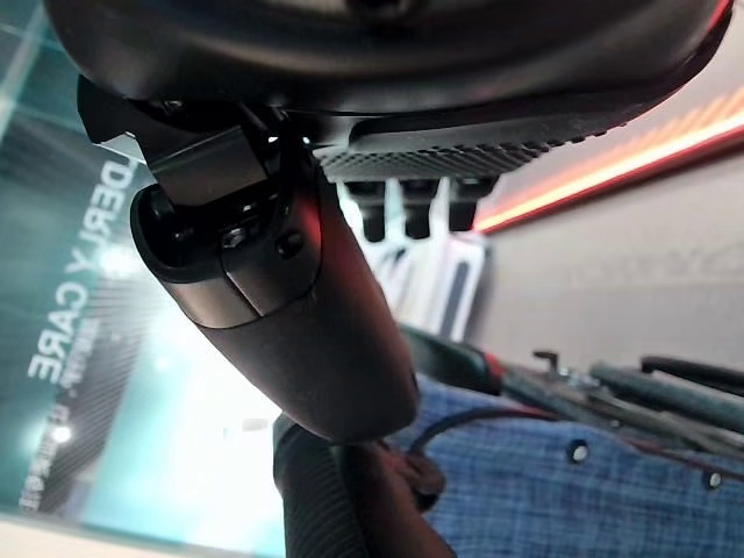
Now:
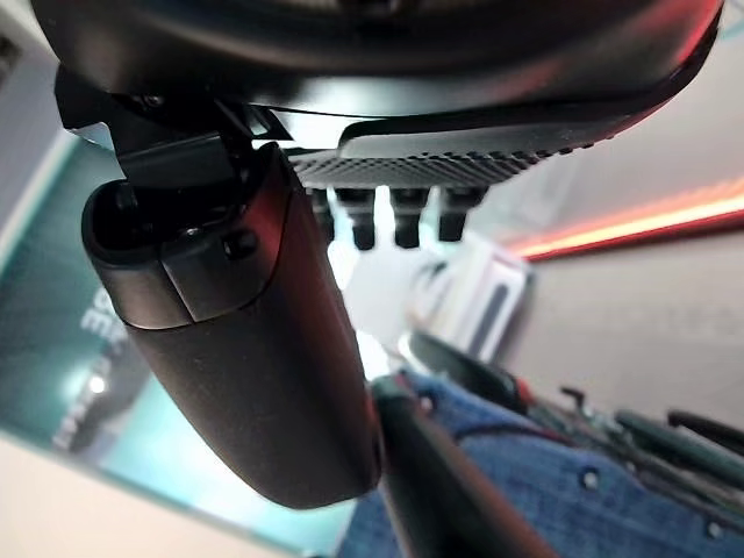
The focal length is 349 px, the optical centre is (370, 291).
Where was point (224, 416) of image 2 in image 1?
on the gripper
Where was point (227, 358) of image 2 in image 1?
on the gripper
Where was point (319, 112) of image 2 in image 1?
moved
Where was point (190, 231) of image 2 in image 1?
on the gripper
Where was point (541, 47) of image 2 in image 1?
on the gripper
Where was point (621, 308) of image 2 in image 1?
[577, 267]
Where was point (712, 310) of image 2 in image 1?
[661, 256]
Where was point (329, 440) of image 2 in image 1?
on the gripper
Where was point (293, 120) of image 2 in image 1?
moved
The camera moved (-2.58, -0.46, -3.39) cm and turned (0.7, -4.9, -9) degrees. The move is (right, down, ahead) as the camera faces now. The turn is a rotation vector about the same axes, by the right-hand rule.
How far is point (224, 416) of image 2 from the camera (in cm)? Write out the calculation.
Match in image 1: it moves with the camera, so can't triangulate
Depth by eye ≈ 6.9 cm
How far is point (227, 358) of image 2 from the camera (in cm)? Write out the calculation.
Match in image 1: it moves with the camera, so can't triangulate
Depth by eye ≈ 6.2 cm
